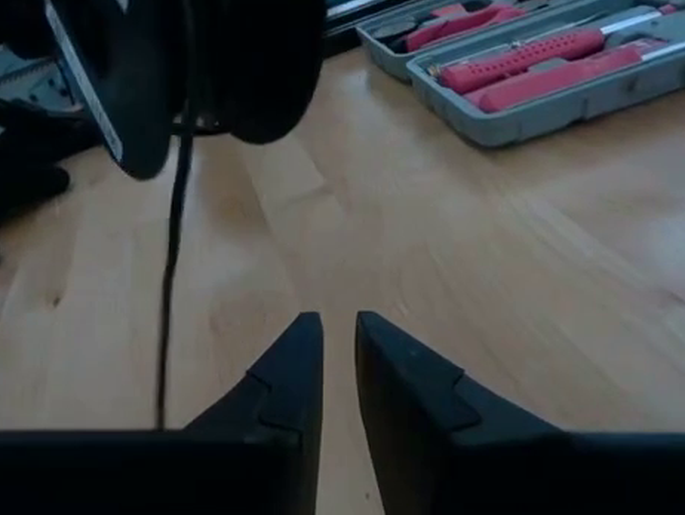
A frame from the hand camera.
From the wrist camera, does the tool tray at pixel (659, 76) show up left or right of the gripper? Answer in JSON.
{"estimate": "right"}
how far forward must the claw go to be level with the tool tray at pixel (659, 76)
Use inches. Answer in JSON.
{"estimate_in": 7.3}
